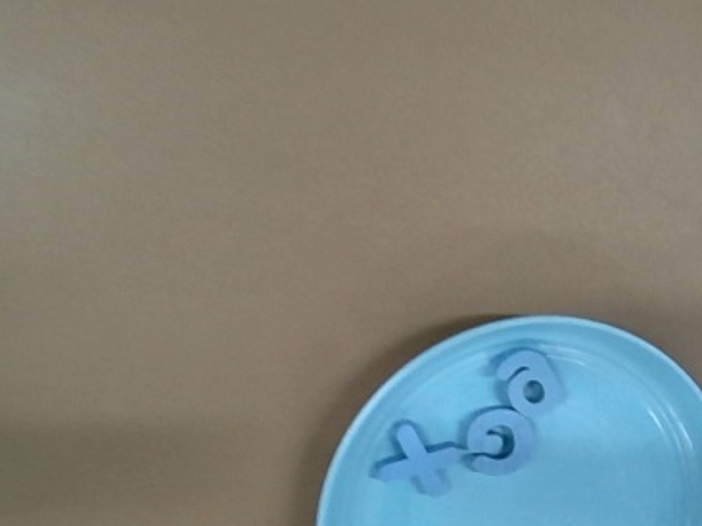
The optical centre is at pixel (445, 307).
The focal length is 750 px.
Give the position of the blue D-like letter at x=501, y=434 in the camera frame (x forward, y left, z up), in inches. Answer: [13.7, -1.0, -2.3]
